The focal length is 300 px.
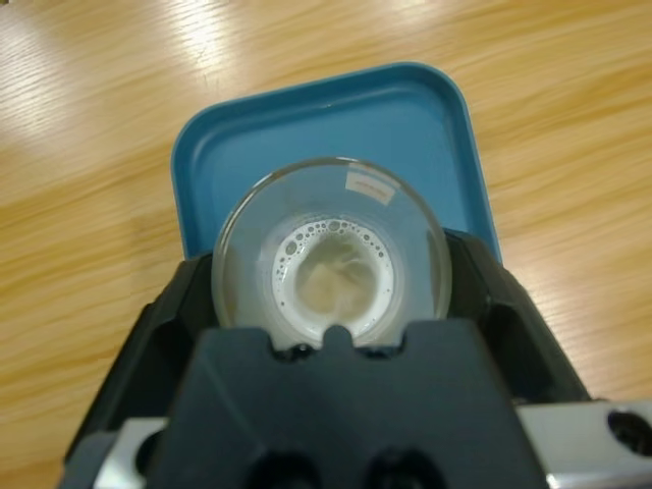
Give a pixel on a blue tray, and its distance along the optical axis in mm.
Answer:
[305,122], 183 mm

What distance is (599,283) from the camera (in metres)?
0.167

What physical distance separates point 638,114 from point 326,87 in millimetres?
181

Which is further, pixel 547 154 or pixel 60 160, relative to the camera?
pixel 60 160

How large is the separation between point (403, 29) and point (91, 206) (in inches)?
8.90

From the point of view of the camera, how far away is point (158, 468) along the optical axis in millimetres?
40

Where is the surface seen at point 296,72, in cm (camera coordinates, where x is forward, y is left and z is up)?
(18.6, 2.2, 11.8)

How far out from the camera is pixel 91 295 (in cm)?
19.2

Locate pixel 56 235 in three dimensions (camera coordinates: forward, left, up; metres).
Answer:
(0.196, 0.182, 0.019)

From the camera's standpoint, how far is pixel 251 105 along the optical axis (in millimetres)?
181

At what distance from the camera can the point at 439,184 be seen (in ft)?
0.574

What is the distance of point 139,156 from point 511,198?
23.0 cm

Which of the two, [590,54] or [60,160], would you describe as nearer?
[590,54]

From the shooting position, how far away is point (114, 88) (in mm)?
197

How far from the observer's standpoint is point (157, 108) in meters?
0.193

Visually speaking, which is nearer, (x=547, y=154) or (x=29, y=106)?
(x=547, y=154)

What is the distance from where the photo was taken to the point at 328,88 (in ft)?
0.578

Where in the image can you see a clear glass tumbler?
[331,270]

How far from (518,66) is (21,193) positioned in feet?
1.078
